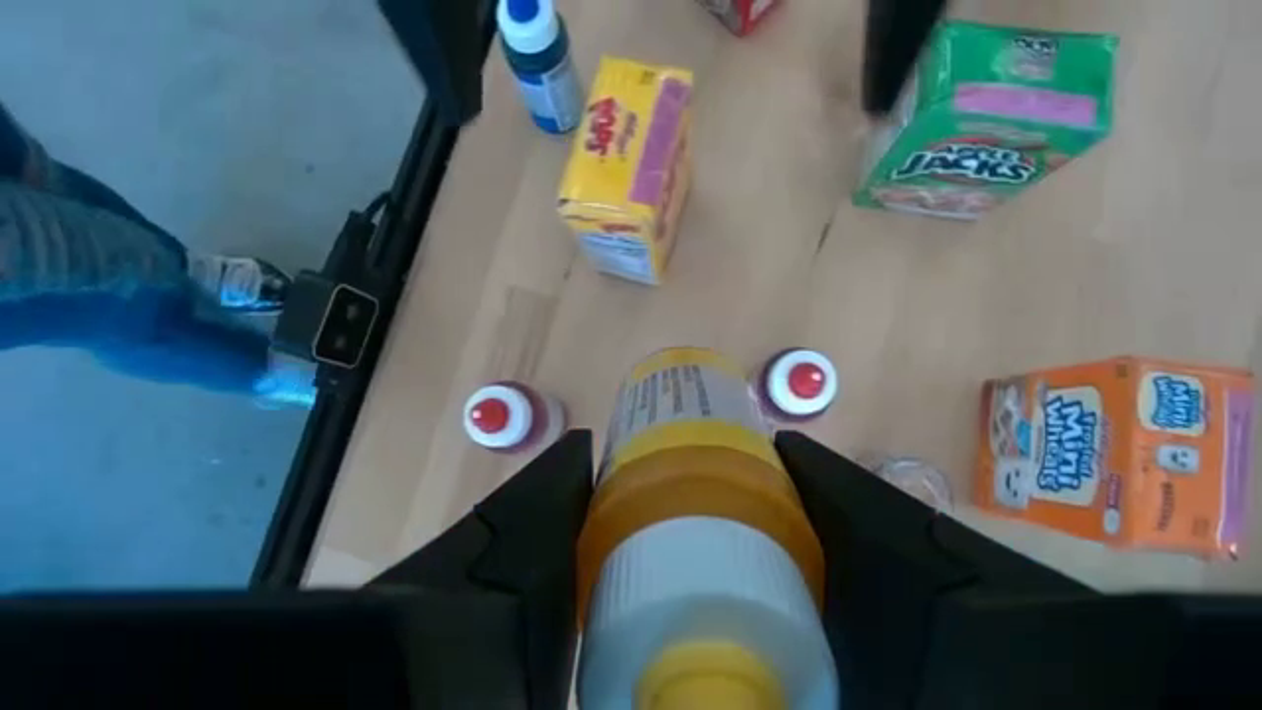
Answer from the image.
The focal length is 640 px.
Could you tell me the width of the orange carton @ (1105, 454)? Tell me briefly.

From the image, the width of the orange carton @ (1105, 454) is estimated at 7.1 cm.

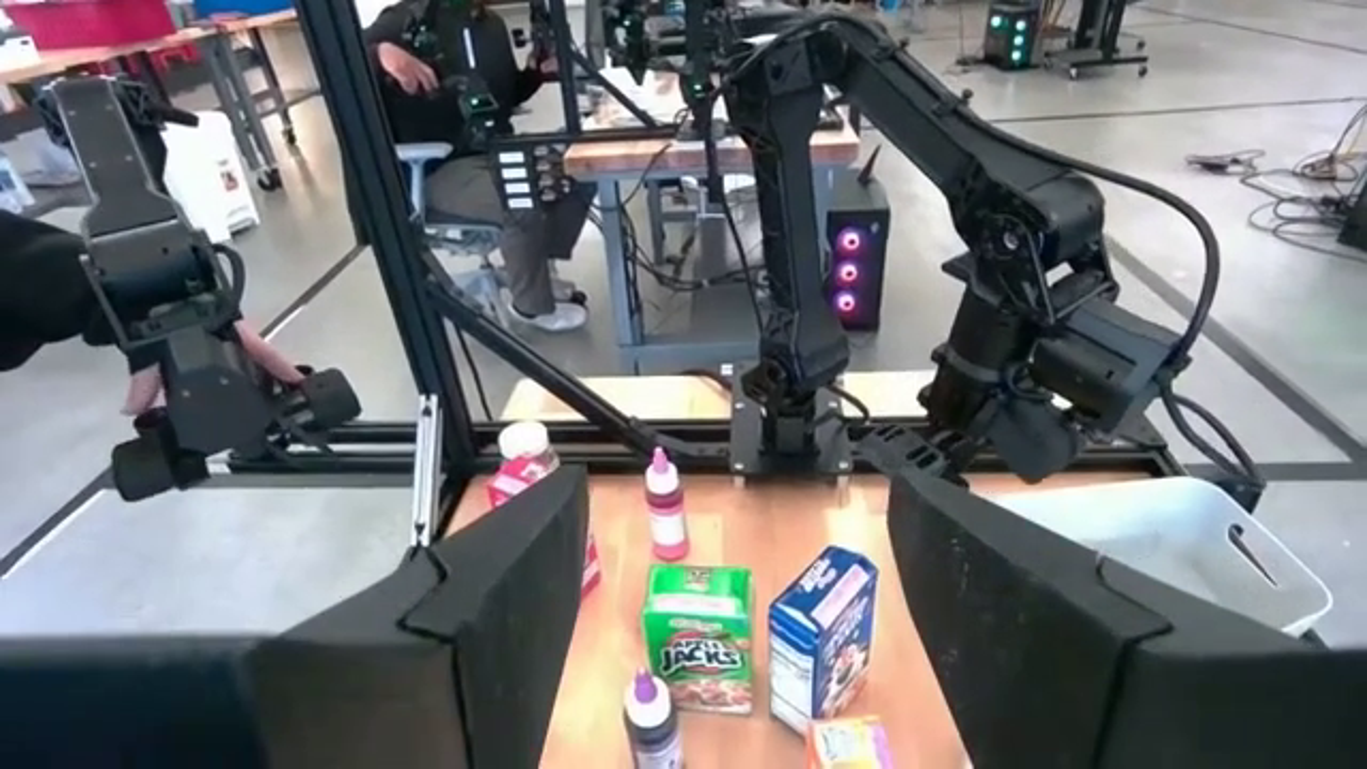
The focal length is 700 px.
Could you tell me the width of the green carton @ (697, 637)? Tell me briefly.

From the image, the width of the green carton @ (697, 637) is estimated at 7.2 cm.

